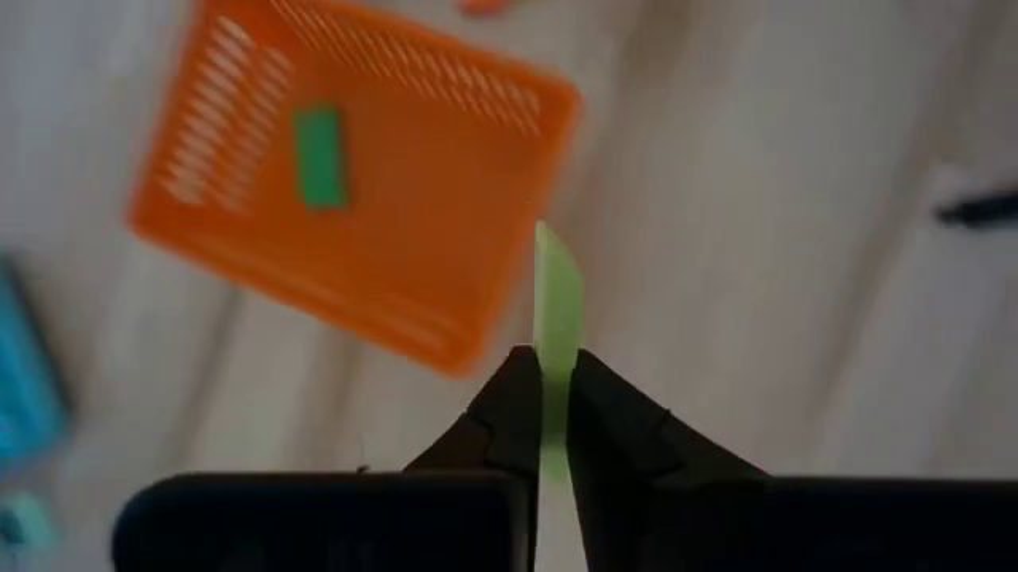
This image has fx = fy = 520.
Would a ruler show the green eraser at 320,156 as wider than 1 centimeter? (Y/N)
Y
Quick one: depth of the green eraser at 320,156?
Depth: 23.8 centimeters.
